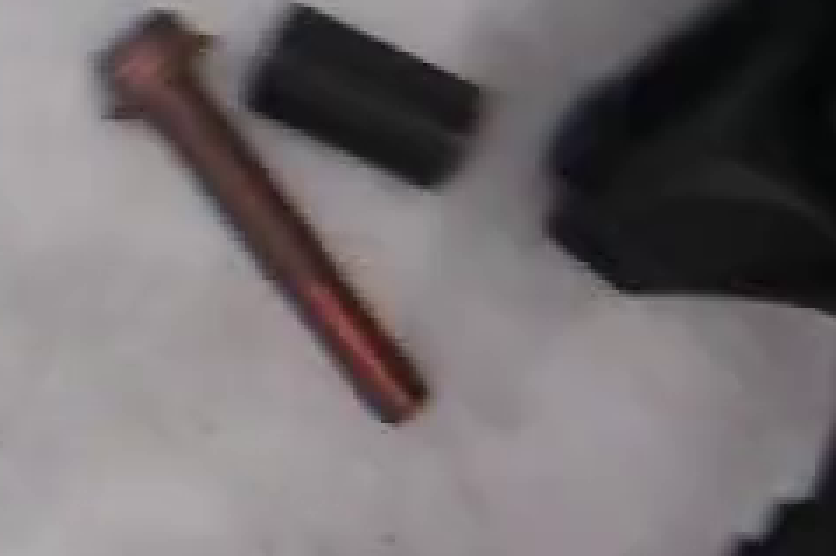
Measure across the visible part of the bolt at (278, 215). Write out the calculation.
True span ≈ 7.3 cm
Edge pixels: (120, 37), (429, 385)
Span in pixels = sqrt((429 - 120)^2 + (385 - 37)^2) = 465 px
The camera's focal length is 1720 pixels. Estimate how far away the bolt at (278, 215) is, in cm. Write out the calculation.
Distance from the camera = focal length * true span / span in pixels = 1720 * 7.3 / 465 = 27.0 cm
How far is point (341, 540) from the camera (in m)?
0.26
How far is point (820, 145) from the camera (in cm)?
21.8
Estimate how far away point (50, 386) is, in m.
0.26
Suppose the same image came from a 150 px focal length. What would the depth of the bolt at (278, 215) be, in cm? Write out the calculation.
Distance from the camera = focal length * true span / span in pixels = 150 * 7.3 / 465 = 2.4 cm
